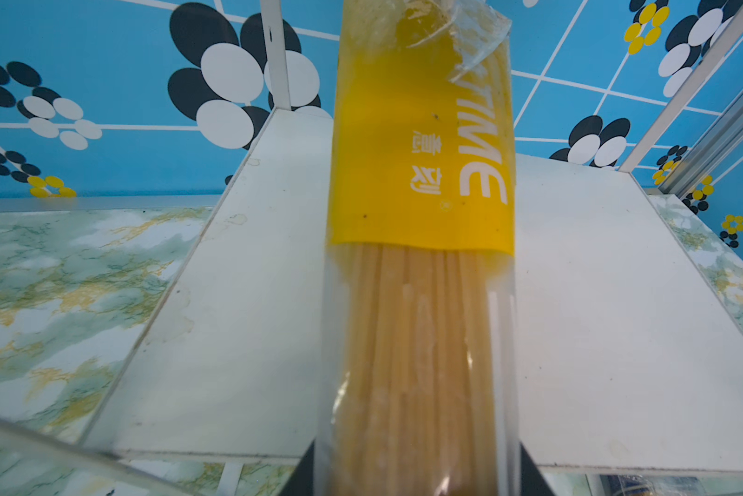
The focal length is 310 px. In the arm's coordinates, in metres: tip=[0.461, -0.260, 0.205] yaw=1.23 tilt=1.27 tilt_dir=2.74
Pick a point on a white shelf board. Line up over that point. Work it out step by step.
White shelf board: pixel (641, 392)
Going straight down, the gripper lands at: (398, 438)
Gap right in the image ≈ 0.109 m
Gap up in the image ≈ 0.021 m
Image right, in the arm's axes = (cos(yaw), sin(yaw)) = (cos(1.23), sin(1.23)) = (0.334, 0.942)
Image up, in the arm's axes = (-sin(yaw), cos(yaw)) = (-0.942, 0.334)
Move = gap right × image right + gap up × image up = 0.109 × (0.334, 0.942) + 0.021 × (-0.942, 0.334) = (0.017, 0.110) m
New position = tip + move = (0.461, -0.260) + (0.017, 0.110) = (0.478, -0.150) m
Distance to move = √(0.017² + 0.110²) = 0.111 m
Lined up before the move (within 0.02 m)? 0.111 ≥ 0.02, so no
